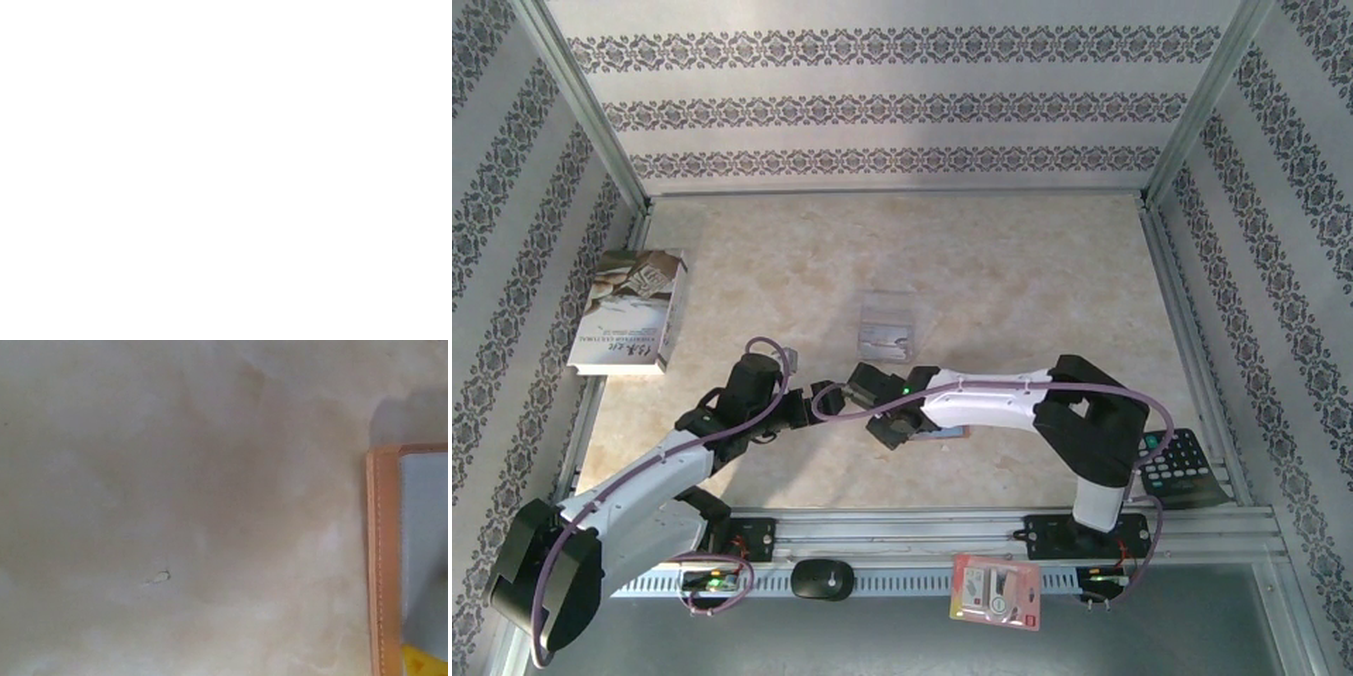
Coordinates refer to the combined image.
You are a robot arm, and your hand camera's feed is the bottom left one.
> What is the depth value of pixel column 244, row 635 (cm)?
About 16.7cm.
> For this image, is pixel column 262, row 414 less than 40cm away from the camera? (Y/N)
Y.
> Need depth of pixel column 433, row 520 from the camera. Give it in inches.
About 8.2in.
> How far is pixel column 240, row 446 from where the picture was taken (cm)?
About 16.6cm.
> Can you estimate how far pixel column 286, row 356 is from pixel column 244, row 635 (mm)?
About 98mm.
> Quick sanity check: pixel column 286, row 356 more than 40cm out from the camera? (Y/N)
N.
